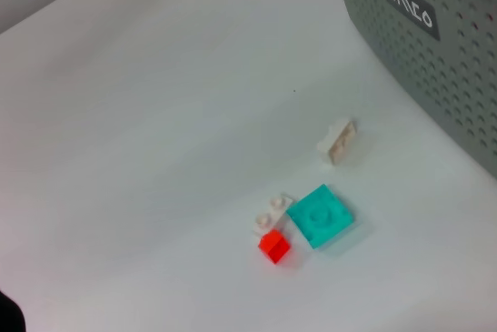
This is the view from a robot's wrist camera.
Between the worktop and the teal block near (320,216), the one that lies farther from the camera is the worktop.
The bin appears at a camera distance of twenty-six centimetres.
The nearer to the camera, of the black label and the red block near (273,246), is the black label.
